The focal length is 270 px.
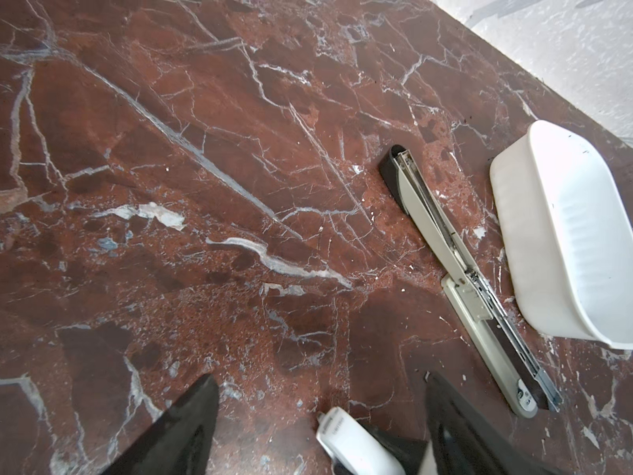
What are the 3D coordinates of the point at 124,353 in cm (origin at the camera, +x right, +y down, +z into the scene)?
(-12.1, 6.8, 17.0)

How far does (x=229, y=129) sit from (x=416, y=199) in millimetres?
188

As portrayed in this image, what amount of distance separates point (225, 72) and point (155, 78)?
6.0 cm

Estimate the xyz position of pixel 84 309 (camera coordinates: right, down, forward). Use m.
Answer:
(-0.145, 0.042, 0.169)

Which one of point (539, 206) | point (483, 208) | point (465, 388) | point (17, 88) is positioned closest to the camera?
point (17, 88)

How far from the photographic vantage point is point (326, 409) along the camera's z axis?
0.204 meters

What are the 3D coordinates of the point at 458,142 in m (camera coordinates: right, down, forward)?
(0.193, -0.120, 0.358)

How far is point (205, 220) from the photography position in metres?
0.210

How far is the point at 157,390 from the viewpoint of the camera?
0.561 feet

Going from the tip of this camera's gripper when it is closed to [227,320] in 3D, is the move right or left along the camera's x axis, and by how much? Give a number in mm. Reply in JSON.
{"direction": "left", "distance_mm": 66}

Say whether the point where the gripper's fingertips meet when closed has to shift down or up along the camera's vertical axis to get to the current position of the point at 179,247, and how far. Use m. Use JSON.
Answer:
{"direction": "up", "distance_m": 0.044}

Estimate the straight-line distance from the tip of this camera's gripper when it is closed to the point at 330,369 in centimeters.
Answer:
12.8

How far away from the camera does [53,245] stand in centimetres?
17.2

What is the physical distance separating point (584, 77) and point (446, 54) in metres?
0.360

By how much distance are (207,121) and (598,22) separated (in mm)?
673

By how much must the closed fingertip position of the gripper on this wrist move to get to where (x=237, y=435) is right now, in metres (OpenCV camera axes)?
(-0.053, 0.073, 0.085)

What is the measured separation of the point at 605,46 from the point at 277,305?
726 mm

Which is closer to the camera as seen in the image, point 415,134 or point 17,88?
point 17,88

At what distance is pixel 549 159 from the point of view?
1.223ft

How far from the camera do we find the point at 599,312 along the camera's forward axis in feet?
1.086

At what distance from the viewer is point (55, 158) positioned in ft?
0.609

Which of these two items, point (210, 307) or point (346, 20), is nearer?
point (210, 307)

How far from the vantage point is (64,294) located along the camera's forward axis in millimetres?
168

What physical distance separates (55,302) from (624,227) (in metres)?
0.574

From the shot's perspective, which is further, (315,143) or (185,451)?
(315,143)

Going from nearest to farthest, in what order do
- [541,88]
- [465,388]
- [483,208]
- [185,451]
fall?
[185,451] → [465,388] → [483,208] → [541,88]

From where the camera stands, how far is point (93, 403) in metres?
0.159
